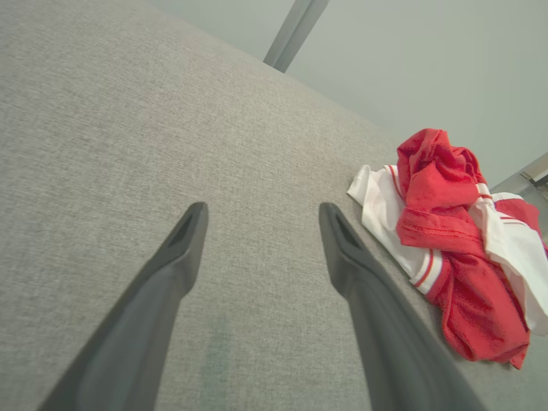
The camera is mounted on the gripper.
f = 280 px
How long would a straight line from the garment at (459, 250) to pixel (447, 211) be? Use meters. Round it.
0.03
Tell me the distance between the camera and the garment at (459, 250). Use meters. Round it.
0.22
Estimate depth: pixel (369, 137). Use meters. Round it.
0.40
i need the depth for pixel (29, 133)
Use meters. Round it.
0.14
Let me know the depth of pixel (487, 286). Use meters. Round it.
0.22
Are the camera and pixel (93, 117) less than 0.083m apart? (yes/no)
No
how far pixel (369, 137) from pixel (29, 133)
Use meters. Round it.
0.37
